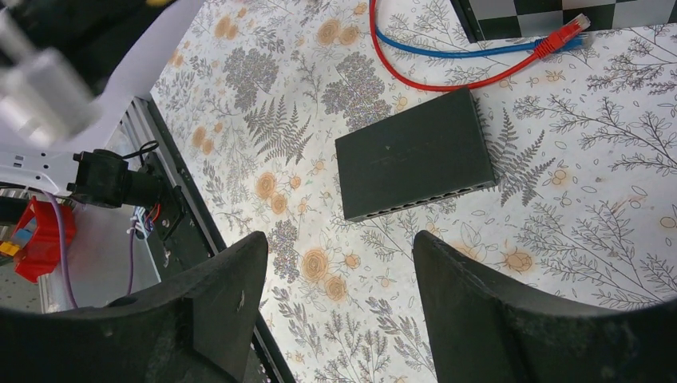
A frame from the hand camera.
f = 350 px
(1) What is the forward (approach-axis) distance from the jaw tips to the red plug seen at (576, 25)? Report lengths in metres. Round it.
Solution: Projected onto the approach axis, the distance from the fingertips to the red plug seen at (576, 25) comes to 0.22 metres.
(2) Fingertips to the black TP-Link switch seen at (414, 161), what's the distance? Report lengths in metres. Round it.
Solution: The black TP-Link switch seen at (414, 161) is located 0.22 metres from the end effector's fingertips.
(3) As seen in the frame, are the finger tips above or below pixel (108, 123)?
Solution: The finger tips appear below pixel (108, 123) in the frame.
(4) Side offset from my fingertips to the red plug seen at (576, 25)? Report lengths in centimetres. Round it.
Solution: The horizontal offset in the image from the tool tip to the red plug seen at (576, 25) is 20 centimetres to the right.
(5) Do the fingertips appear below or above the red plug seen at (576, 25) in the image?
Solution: In the image, the fingertips are below the red plug seen at (576, 25).
